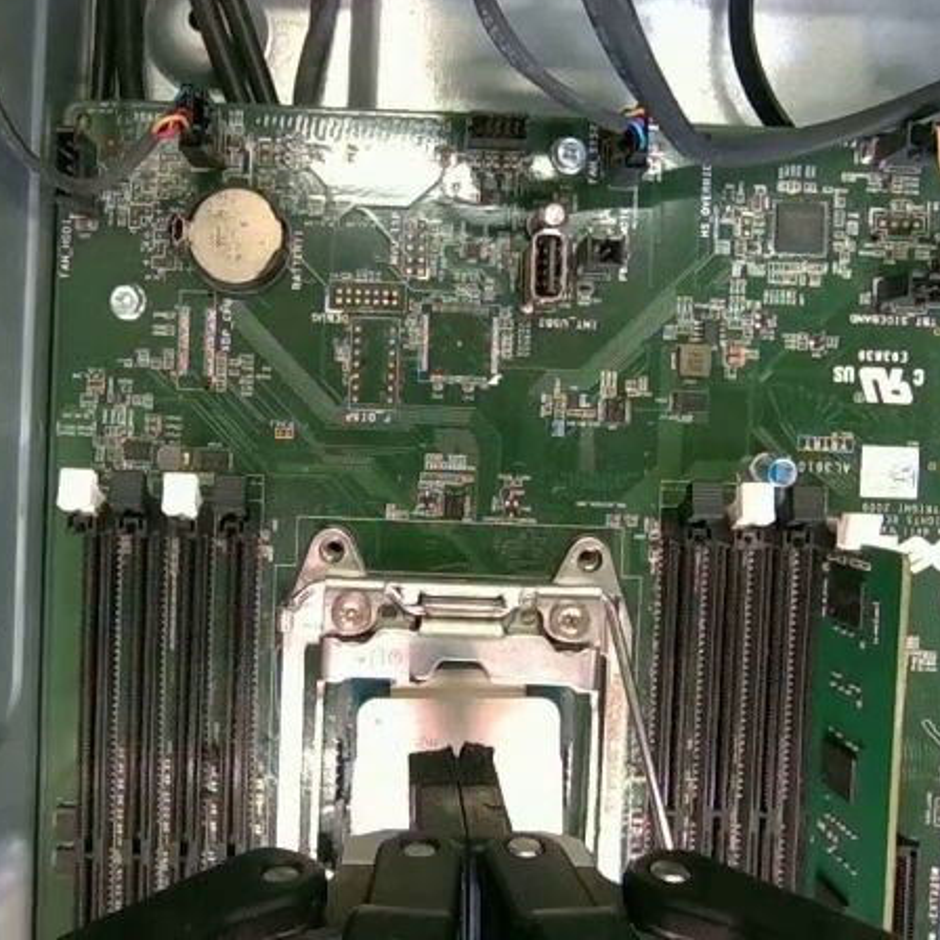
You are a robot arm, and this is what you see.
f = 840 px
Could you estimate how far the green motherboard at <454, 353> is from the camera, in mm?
181 millimeters.

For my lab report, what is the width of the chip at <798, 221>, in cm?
1.2 centimeters.

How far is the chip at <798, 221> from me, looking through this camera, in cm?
18.2 centimeters.

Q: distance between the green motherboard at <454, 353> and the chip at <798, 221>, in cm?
8.1 centimeters.

